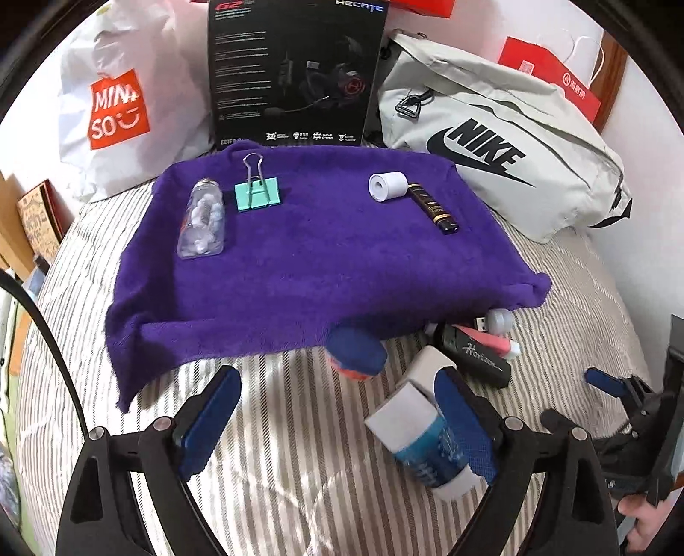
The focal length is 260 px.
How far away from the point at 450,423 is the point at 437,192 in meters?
0.271

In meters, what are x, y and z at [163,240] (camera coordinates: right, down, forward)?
(-0.153, -0.050, 0.191)

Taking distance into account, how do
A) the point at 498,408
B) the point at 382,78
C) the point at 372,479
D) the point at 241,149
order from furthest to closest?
1. the point at 382,78
2. the point at 241,149
3. the point at 498,408
4. the point at 372,479

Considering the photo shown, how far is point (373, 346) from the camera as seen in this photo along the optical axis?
145 millimetres

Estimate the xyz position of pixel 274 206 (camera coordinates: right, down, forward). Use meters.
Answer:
(-0.061, -0.087, 0.240)

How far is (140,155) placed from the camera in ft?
0.699

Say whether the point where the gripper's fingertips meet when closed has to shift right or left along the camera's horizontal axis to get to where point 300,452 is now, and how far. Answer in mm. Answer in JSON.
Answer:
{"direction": "left", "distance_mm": 22}

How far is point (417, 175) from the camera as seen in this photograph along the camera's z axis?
28.7 centimetres

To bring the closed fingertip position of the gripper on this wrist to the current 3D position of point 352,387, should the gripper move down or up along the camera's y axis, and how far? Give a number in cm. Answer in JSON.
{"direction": "down", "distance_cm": 2.4}

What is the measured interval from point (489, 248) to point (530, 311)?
0.255 feet

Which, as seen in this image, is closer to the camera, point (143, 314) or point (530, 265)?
point (143, 314)

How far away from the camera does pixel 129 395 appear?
12.0 cm

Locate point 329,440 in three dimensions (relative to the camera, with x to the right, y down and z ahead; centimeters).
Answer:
(-0.5, 8.8, 14.3)

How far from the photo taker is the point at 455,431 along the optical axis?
0.082 m

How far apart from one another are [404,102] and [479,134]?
10.7 centimetres

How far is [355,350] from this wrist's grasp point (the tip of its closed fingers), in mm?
16

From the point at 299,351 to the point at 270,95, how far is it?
1.006 ft

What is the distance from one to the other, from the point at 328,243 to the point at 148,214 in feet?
0.555

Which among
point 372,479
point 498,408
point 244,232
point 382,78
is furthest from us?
point 382,78

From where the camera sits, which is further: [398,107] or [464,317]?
[398,107]

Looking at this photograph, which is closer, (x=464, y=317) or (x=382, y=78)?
(x=464, y=317)

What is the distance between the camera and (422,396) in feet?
0.445

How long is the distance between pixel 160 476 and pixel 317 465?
11.0 cm

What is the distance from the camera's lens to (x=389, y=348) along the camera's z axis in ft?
0.595

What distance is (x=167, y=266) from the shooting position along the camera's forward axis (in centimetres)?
18.5

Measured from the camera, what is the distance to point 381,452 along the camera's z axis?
14.1 centimetres

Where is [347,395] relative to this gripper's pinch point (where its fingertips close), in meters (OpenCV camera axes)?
(0.007, 0.029, 0.030)
